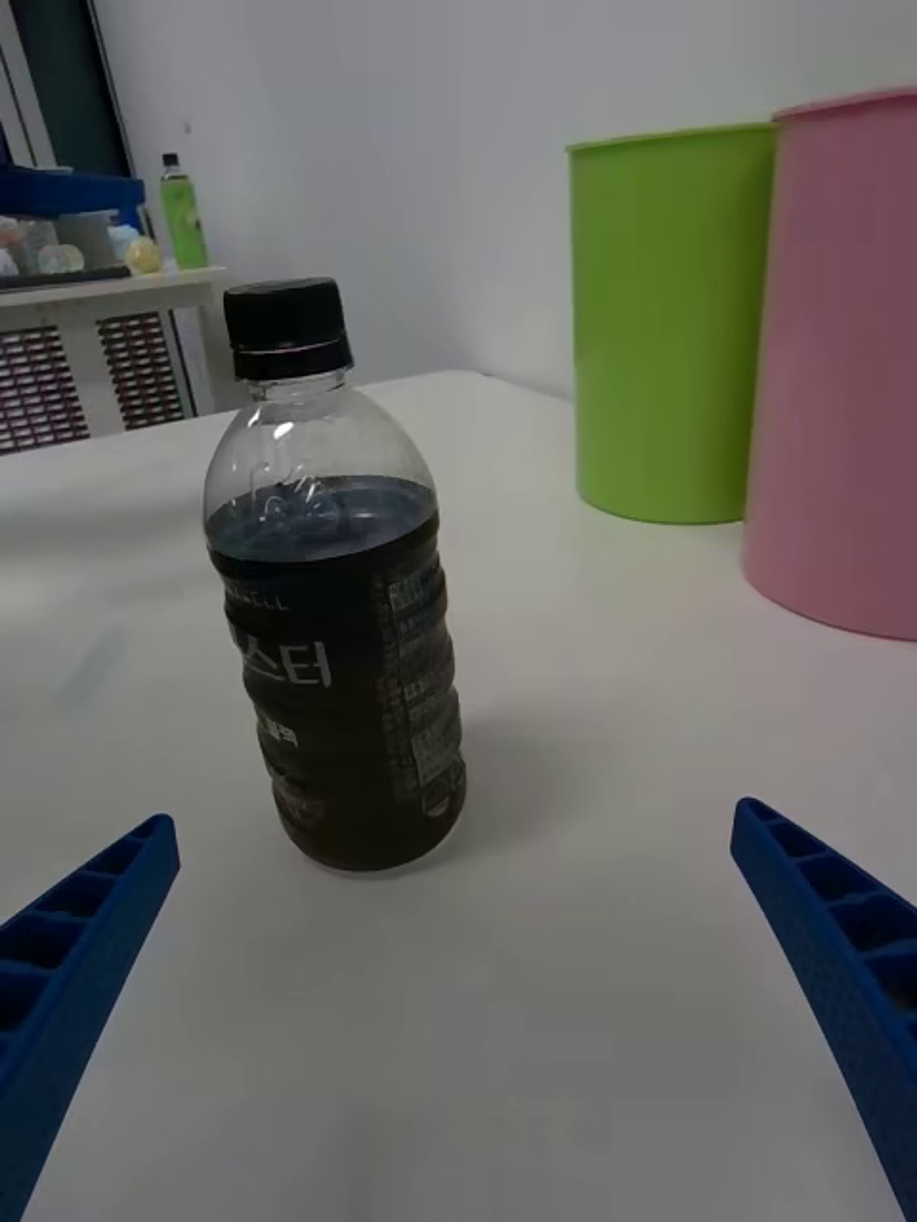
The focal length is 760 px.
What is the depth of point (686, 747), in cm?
29.8
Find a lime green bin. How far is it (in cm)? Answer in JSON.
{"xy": [663, 316], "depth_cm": 42.8}
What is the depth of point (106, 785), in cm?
30.7
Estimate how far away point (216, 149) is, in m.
1.70
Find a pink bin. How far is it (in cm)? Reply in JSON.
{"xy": [841, 363], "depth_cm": 31.5}
